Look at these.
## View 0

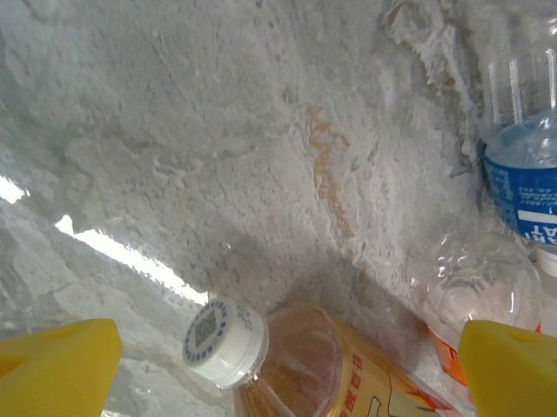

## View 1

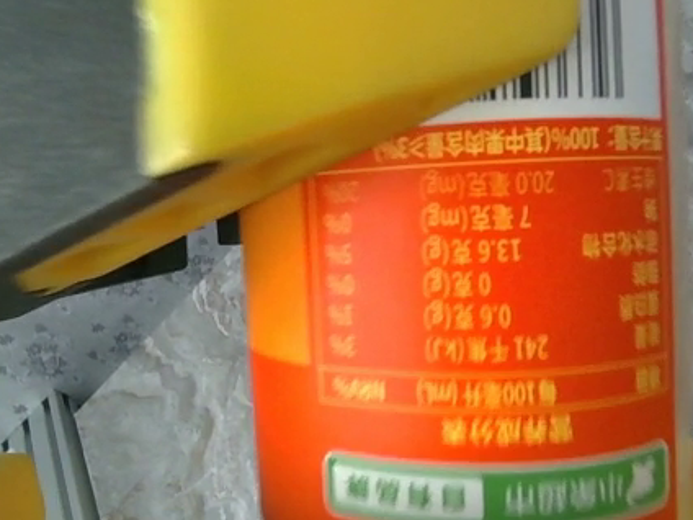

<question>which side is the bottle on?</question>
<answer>right</answer>
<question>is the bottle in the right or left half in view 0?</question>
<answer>right</answer>
